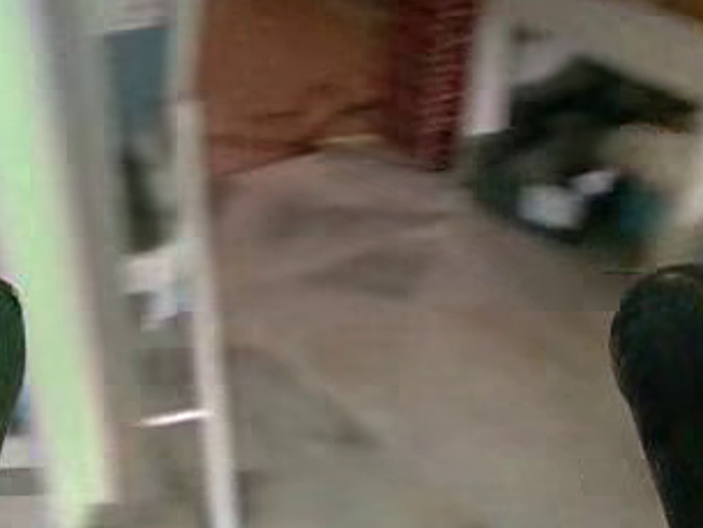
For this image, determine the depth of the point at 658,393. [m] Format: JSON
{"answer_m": 0.096}
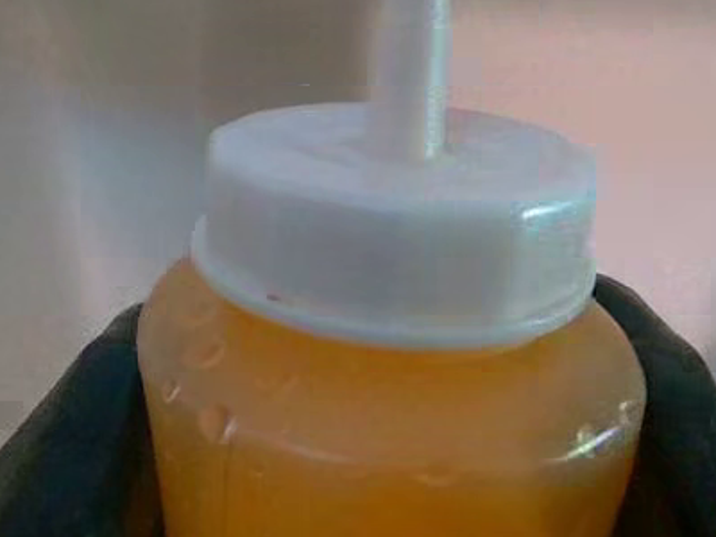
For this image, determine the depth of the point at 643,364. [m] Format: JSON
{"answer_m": 0.069}
